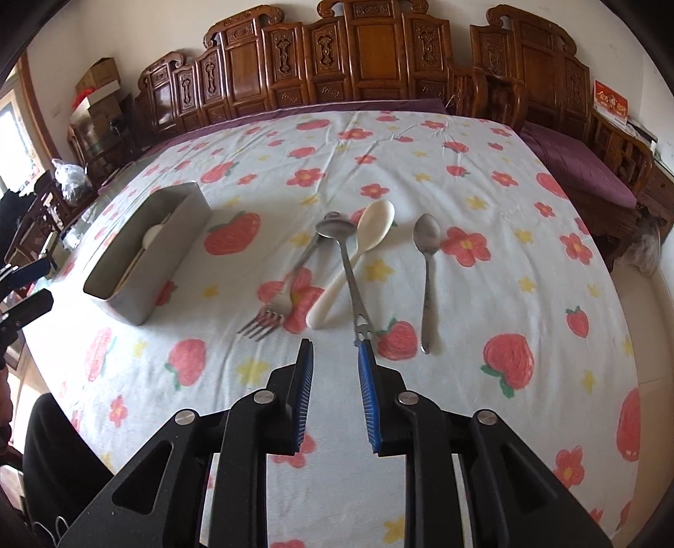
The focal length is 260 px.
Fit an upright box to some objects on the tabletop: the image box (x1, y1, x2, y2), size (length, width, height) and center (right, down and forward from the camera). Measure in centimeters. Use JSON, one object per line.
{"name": "metal spoon", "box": [413, 213, 441, 354], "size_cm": [13.8, 2.6, 1.7], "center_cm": [8.2, -0.1, 21.8]}

